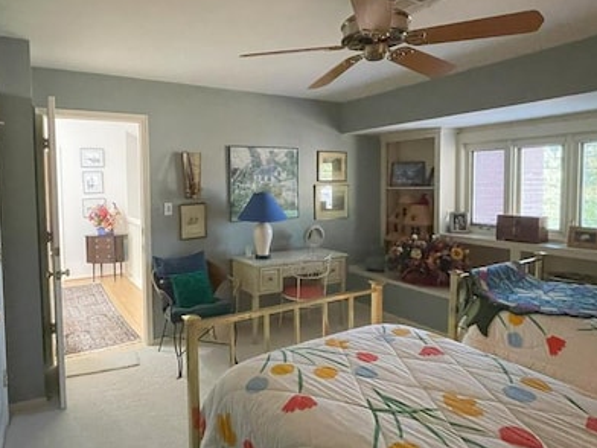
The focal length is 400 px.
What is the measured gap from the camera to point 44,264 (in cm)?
255

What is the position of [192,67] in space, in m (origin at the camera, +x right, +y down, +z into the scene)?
(-0.86, -1.26, 3.08)

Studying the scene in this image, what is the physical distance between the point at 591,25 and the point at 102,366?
4.07 metres

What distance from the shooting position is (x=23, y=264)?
244cm

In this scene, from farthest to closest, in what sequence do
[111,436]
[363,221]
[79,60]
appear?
[363,221], [79,60], [111,436]

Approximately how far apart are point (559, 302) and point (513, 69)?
5.42 feet

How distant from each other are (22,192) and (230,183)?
1.89 m

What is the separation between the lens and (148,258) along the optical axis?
349cm

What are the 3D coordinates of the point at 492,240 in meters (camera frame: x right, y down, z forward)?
(1.81, 0.14, 4.11)

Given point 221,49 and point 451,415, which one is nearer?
point 451,415

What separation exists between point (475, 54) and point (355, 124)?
160cm

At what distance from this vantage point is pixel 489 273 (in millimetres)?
2947

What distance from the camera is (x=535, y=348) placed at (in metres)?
2.53

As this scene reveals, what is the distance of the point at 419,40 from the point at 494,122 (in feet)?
8.52

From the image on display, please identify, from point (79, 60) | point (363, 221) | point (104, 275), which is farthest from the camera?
point (104, 275)

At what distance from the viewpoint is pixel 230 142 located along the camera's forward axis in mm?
3895

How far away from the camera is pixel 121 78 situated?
10.7 ft

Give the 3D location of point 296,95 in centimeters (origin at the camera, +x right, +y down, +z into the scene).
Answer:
(-5, -137, 421)

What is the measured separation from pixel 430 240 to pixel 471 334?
5.91 ft

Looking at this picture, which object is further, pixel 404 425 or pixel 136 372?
pixel 136 372

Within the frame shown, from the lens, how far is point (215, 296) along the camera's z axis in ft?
12.2

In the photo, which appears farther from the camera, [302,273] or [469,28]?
[302,273]

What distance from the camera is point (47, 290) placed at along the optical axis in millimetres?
2598
